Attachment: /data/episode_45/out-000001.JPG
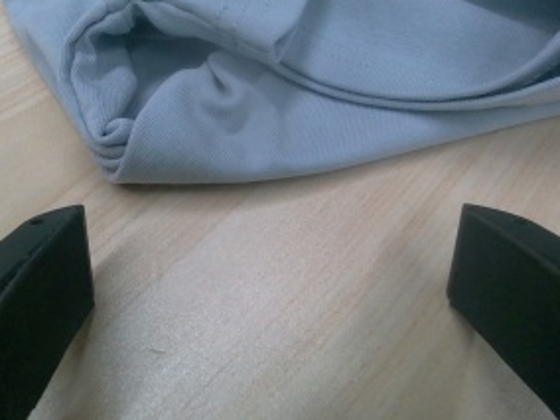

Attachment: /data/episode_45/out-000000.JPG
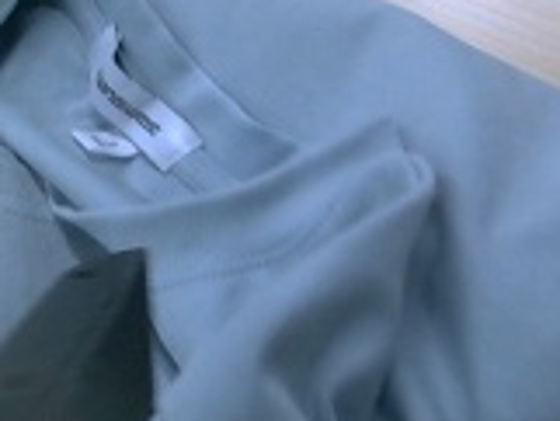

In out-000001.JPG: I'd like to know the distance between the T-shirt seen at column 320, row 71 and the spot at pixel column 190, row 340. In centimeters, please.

8.4

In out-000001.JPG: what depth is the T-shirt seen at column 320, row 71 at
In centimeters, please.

12.8

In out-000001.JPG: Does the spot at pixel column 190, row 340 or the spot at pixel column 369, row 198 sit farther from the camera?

spot at pixel column 369, row 198

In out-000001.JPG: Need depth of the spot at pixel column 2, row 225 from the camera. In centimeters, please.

10.3

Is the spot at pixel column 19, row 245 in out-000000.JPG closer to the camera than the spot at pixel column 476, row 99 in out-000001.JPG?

Nope.

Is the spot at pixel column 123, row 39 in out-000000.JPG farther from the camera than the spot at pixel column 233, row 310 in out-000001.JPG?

Yep.

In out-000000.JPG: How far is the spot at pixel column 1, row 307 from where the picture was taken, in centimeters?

17.7

